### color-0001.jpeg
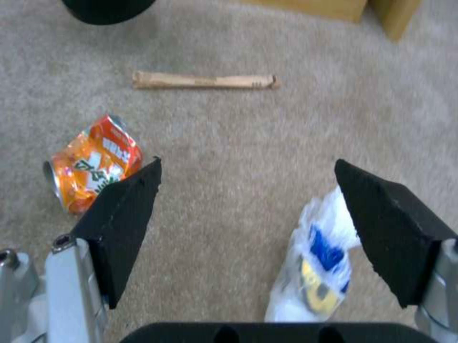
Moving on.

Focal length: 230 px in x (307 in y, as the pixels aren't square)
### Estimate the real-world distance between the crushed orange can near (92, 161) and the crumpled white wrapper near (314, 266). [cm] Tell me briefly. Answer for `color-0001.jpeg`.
About 28.1 cm, straight-line.

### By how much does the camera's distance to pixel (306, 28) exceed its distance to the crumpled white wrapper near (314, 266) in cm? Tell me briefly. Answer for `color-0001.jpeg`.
Around 35.7 cm, I think.

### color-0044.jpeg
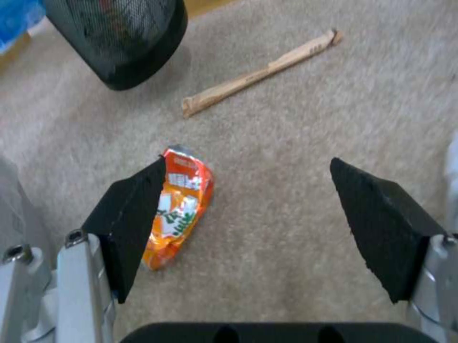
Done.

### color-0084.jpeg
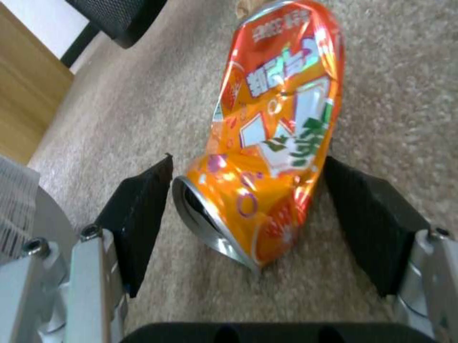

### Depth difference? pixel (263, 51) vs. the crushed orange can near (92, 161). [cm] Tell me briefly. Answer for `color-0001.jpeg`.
by 22.3 cm

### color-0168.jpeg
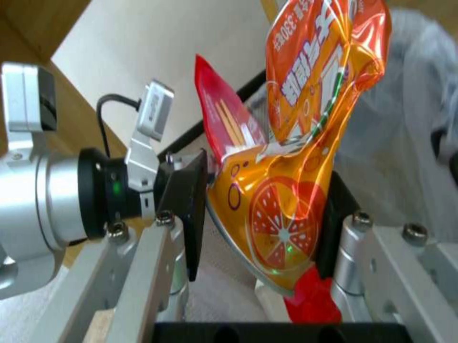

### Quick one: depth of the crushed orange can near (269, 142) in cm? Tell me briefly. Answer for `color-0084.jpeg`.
I'd say 11.4 cm.

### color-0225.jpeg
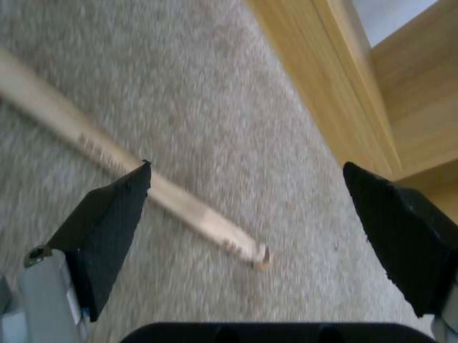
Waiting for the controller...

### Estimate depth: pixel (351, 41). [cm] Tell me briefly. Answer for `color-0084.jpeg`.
15.5 cm.

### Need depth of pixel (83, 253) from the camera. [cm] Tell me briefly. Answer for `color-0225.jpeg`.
Estimated at 6.6 cm.

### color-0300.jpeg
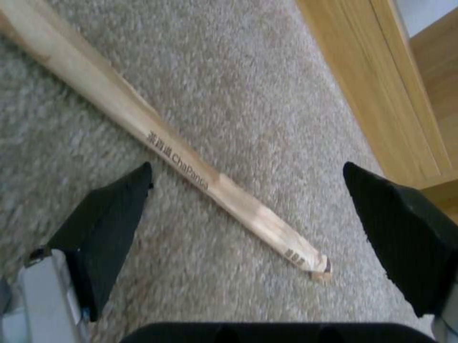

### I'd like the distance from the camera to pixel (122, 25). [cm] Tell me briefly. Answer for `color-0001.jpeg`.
It's roughly 49.1 cm from the lens.

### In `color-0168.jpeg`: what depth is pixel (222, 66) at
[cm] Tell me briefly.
Roughly 98.6 cm from the viewpoint.

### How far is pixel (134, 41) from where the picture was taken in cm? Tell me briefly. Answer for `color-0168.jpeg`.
I'd estimate 95.5 cm.

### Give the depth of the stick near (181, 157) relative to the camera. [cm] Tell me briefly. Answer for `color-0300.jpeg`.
11.4 cm, roughly.

